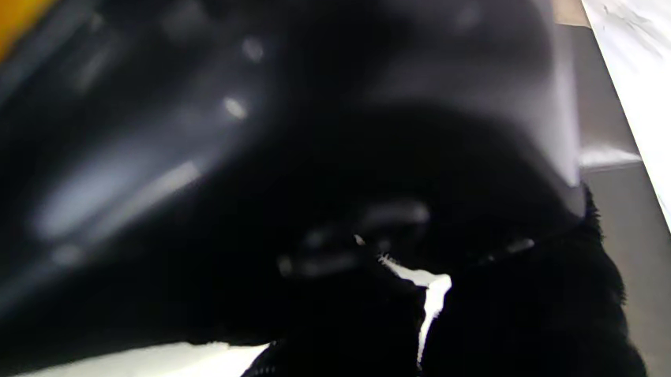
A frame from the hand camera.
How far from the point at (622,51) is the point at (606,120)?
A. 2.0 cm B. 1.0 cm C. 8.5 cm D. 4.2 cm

C

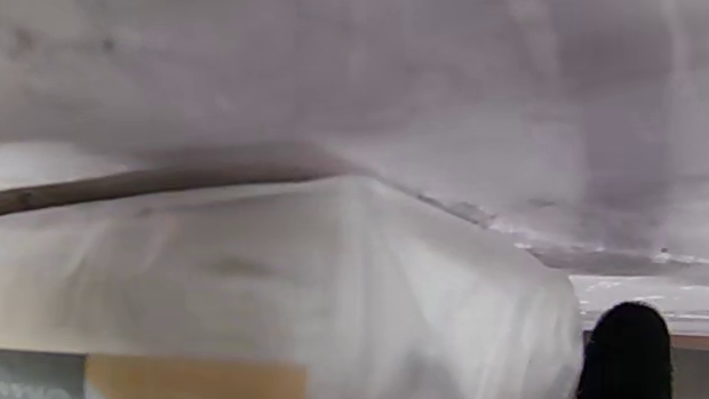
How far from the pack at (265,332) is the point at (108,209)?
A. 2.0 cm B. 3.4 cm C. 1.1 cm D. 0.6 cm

B

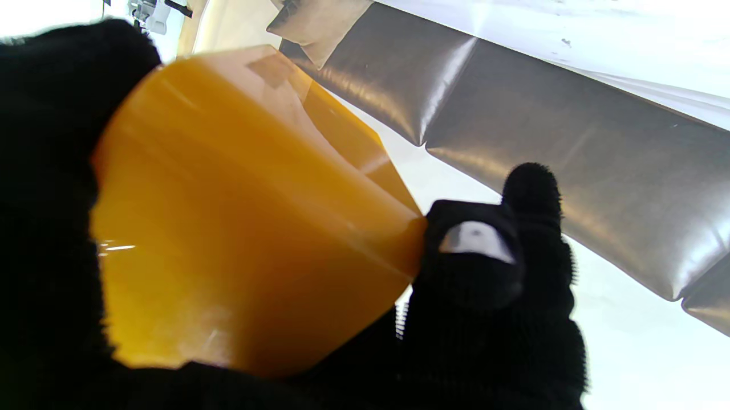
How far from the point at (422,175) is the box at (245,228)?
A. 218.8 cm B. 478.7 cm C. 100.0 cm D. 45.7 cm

D

